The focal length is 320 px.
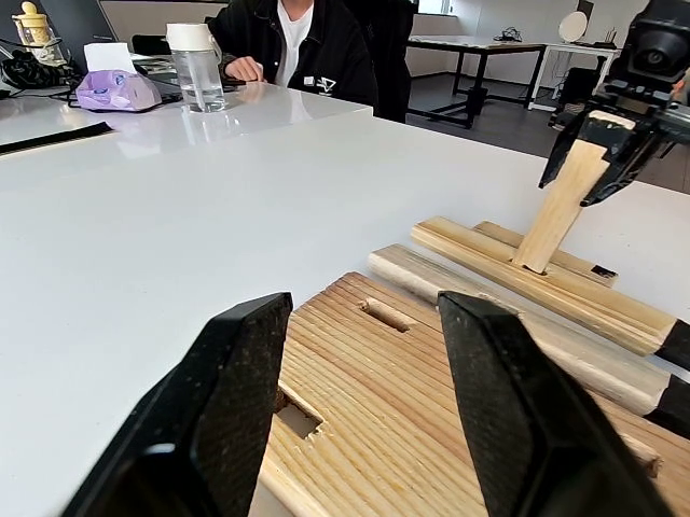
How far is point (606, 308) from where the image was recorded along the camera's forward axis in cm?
23.7

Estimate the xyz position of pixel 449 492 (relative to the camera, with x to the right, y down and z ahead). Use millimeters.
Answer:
(39, 88, 135)

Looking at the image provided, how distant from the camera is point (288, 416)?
0.515 feet

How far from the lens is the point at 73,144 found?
488 millimetres

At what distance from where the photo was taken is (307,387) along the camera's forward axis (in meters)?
0.169

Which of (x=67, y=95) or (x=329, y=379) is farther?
(x=67, y=95)

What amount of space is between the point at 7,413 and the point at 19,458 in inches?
1.37

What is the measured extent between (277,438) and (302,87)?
3.350 ft

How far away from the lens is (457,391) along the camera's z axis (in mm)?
84

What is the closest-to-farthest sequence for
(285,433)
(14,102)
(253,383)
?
(253,383) → (285,433) → (14,102)

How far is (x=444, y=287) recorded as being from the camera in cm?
24.7

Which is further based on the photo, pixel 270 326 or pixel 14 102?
pixel 14 102

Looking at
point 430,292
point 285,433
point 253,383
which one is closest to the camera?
point 253,383

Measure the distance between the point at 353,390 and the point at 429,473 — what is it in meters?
0.051

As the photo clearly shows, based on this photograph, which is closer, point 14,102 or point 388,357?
point 388,357

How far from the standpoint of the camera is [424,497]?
0.437 ft

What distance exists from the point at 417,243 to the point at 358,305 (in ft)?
0.409

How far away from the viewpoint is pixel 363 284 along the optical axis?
238 mm

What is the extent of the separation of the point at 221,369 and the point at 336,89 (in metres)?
1.063

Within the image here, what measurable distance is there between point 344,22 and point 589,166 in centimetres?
94.1

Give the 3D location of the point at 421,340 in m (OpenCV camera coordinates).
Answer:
(0.042, 0.039, 0.200)

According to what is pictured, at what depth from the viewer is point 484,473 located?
6.9cm

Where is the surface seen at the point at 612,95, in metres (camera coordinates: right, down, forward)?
(0.171, -0.121, 0.214)
